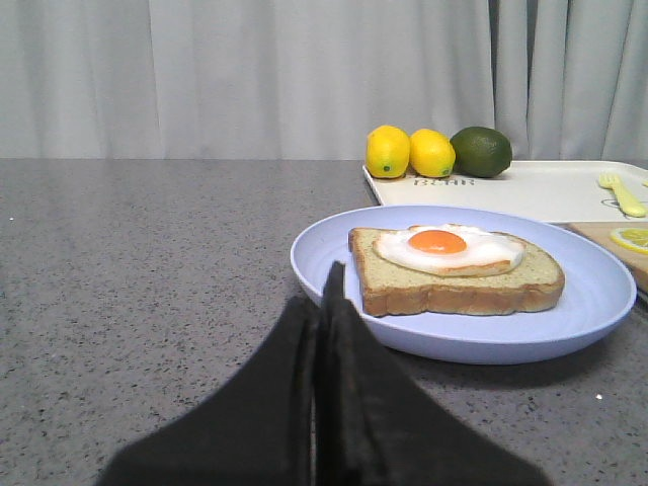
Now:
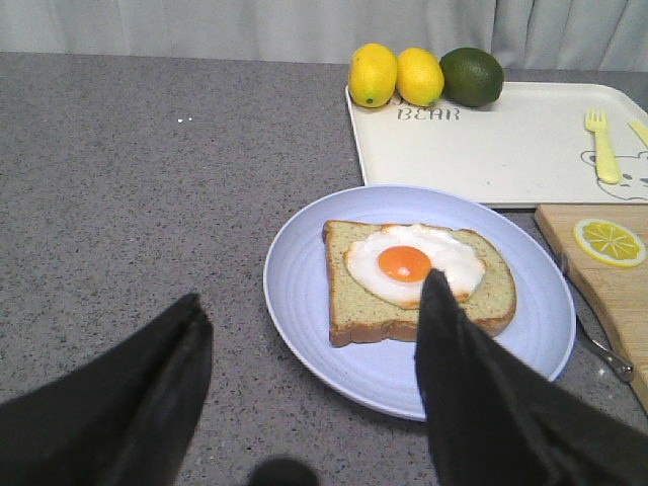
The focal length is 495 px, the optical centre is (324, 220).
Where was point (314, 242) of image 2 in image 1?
[341, 250]
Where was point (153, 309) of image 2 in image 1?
[172, 299]
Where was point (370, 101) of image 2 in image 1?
[386, 168]
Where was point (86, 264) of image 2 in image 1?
[106, 272]
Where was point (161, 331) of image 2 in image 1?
on the gripper
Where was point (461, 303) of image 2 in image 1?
[503, 273]
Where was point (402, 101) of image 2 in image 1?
[417, 175]
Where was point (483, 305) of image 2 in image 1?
[528, 276]
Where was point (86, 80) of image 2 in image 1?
[122, 171]
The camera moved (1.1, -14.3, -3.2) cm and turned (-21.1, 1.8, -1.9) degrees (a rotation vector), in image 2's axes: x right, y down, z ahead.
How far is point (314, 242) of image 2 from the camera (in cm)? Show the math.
Same point in image 1: (341, 250)
Lens distortion: small
With the camera's turn undone = (341, 250) rotated by (21.1, -1.8, 1.9) degrees = (328, 63)
Disparity in y = 63 - 242 = -179 px
Pixels from centre = 63 - 220 = -157 px
Depth = (focal length × move down - pixels from centre × move ahead) / disparity = (495 × (-14.3) - (-157) × (-3.2)) / (-179) = (-7078.5 - 502.4) / (-179) = -7580.9 / (-179) = 42.4 cm
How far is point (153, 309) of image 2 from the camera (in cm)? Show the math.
Same point in image 1: (172, 299)
Lens distortion: small
With the camera's turn undone = (172, 299) rotated by (21.1, -1.8, 1.9) degrees = (153, 109)
Disparity in y = 109 - 309 = -200 px
Pixels from centre = 109 - 220 = -111 px
Depth = (focal length × move down - pixels from centre × move ahead) / disparity = (495 × (-14.3) - (-111) × (-3.2)) / (-200) = (-7078.5 - 355.2) / (-200) = -7433.7 / (-200) = 37.2 cm
